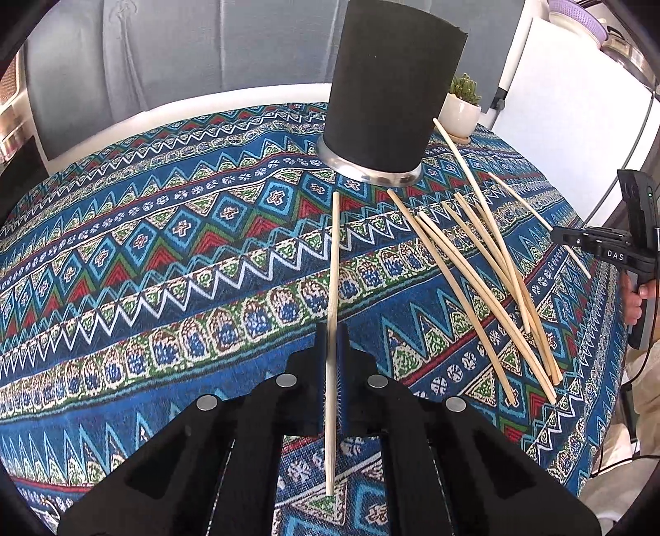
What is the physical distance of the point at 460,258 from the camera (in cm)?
17.9

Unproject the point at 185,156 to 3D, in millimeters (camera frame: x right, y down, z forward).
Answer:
(-149, -116, 215)

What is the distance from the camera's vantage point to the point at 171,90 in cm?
28.9

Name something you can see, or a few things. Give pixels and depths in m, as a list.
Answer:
- single wooden chopstick (333,256): 0.159 m
- black cylindrical holder (392,90): 0.157 m

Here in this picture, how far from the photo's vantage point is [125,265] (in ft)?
0.443

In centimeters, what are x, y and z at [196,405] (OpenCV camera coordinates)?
(-3.9, 4.1, 6.0)

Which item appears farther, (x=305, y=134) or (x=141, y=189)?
(x=305, y=134)

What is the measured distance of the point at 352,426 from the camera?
6.3 cm

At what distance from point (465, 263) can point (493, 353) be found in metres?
0.073

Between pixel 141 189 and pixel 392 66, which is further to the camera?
pixel 141 189

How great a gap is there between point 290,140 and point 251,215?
11.6cm

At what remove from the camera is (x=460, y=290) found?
0.520 ft

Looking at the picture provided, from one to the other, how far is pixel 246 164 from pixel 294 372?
202 millimetres

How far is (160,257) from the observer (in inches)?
5.63

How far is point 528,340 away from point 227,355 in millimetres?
209

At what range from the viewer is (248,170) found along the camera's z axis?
0.211 metres

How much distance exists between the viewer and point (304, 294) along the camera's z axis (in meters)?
0.145

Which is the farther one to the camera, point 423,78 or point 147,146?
point 147,146
